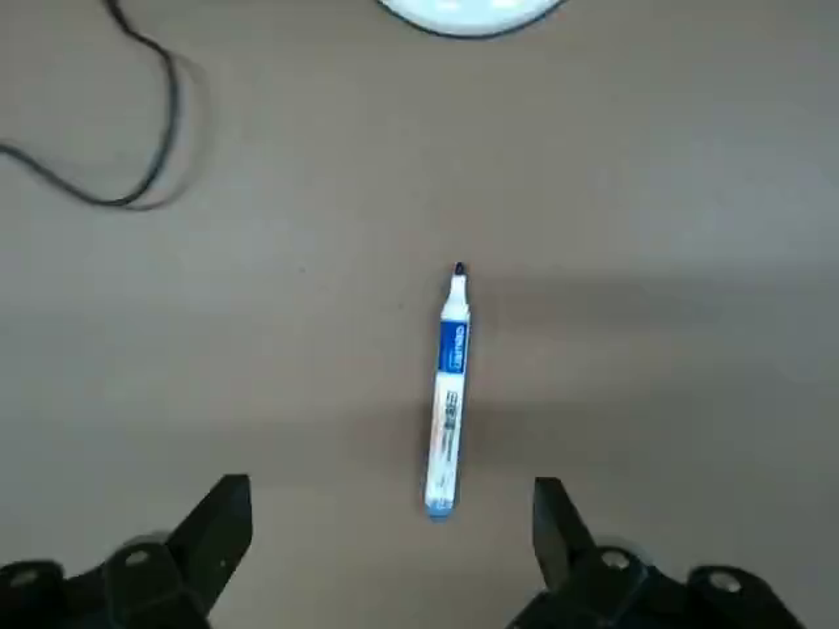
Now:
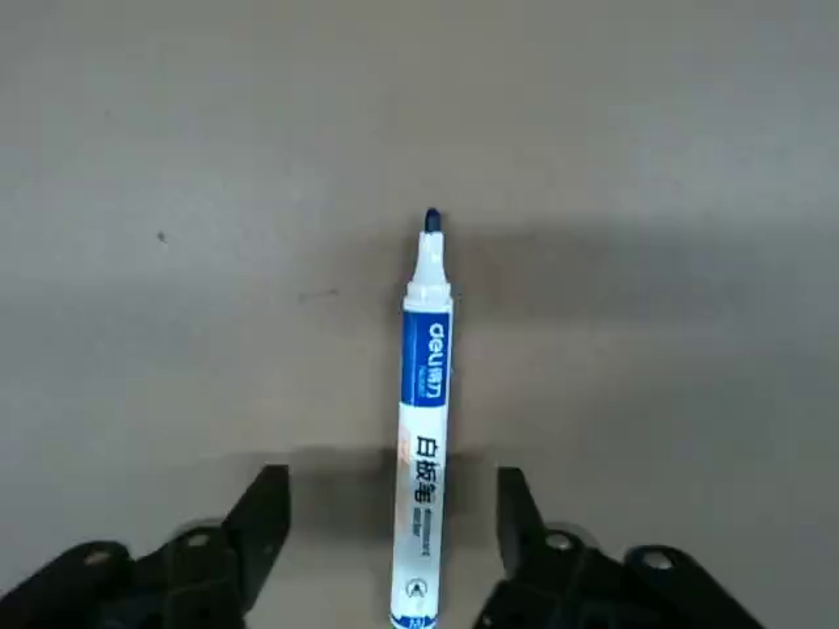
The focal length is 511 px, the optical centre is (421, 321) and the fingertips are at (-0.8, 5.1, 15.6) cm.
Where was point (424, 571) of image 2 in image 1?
[447, 472]
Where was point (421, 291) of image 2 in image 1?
[451, 309]
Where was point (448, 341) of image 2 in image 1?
[466, 336]
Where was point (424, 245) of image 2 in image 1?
[454, 282]
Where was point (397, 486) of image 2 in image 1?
[431, 422]
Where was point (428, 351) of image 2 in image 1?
[454, 342]
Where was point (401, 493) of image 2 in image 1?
[433, 425]
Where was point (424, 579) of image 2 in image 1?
[447, 476]
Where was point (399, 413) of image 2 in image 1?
[435, 378]
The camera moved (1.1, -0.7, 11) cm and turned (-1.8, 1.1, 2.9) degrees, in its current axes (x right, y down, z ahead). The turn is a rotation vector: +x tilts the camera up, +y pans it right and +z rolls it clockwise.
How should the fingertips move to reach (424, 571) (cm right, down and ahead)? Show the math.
In image 1: (447, 472)
Lens distortion: small
Without the rotation = (447, 472) rotated by (1.8, -1.1, -2.9) degrees = (444, 453)
Shift in y = 453 − 571 = -118 px
Pixels from centre = 453 − 321 = 132 px
Depth = (focal length × move down − pixels from centre × move ahead) ÷ shift = (511 × (-0.7) − 132 × 11) ÷ (-118) = (-357.7 − 1452) ÷ (-118) = -1809.7 ÷ (-118) = 15.3 cm
Right of the camera = (x − centre x) × depth ÷ focal length = (424 − 421) × 15.3 ÷ 511 = 0.1 cm
Down from the camera = (y − centre y) × depth ÷ focal length = (571 − 321) × 15.3 ÷ 511 = 7.5 cm
From the fingertips = (right, down, depth) − fingertips = (0.1, 7.5, 15.3) − (-0.8, 5.1, 15.6) = (0.9, 2.4, -0.3) cm
Between the fingers? no
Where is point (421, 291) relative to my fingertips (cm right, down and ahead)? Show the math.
In image 1: (451, 309)
Lens distortion: small, but the parallax is too slight for a reliable depth
Depth by eye ≈ 14.4 cm
Right of the camera = (x − centre x) × depth ÷ focal length = (421 − 421) × 14.4 ÷ 511 = 0.0 cm
Down from the camera = (y − centre y) × depth ÷ focal length = (291 − 321) × 14.4 ÷ 511 = -0.8 cm
From the fingertips = (right, down, depth) − fingertips = (0.0, -0.8, 14.4) − (-0.8, 5.1, 15.6) = (0.8, -5.9, -1.2) cm
Between the fingers? no
